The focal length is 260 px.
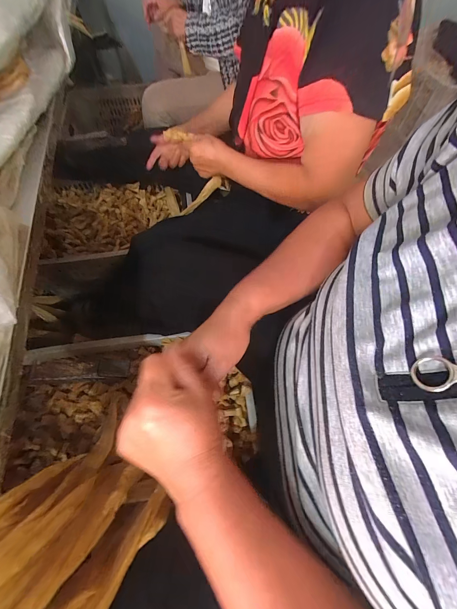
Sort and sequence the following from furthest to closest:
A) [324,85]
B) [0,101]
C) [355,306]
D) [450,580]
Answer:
[0,101], [324,85], [355,306], [450,580]

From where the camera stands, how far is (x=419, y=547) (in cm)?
11.2

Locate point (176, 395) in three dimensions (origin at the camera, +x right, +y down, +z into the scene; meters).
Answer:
(-0.044, 0.077, 0.220)

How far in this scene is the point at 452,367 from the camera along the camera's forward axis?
13.2cm

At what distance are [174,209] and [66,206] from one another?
358 millimetres

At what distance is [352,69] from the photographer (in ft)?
1.691

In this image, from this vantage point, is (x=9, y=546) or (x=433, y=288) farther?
(x=9, y=546)

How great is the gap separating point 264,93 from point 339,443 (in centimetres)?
57.1

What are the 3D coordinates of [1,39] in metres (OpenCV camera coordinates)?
(-0.380, -0.443, 0.435)

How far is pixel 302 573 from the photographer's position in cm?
18.9

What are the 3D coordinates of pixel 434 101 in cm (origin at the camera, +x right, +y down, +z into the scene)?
(95.9, -94.7, 121.1)

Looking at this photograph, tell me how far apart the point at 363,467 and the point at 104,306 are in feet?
2.859

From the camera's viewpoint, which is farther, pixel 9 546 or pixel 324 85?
pixel 324 85

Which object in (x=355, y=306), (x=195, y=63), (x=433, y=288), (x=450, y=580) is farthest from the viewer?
(x=195, y=63)

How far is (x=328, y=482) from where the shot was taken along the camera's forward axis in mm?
168

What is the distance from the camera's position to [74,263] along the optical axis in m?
0.746

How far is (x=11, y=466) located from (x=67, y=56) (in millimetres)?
875

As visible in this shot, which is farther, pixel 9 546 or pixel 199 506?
pixel 9 546

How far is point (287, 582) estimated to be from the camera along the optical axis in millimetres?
182

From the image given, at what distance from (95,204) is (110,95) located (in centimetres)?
64.0

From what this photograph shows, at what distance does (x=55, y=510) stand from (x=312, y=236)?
0.452 metres

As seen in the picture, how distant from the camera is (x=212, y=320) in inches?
11.12

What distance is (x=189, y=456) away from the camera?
213mm
